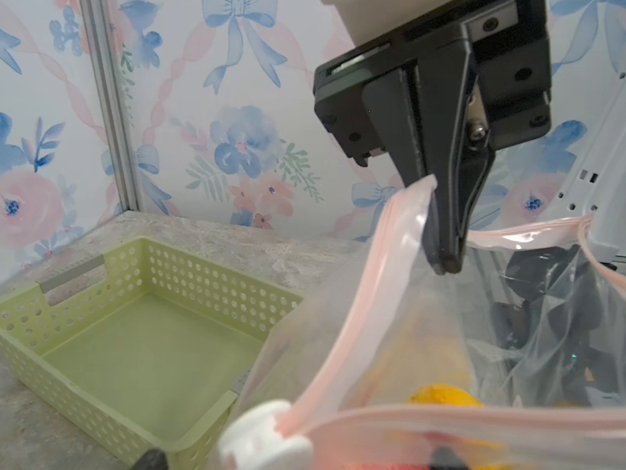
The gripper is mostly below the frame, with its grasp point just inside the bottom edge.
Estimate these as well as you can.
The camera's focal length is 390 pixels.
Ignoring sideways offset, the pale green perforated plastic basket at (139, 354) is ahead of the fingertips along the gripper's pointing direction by 295 millimeters.
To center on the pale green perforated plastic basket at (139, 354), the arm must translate left.
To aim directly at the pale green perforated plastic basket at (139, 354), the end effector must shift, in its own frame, down.
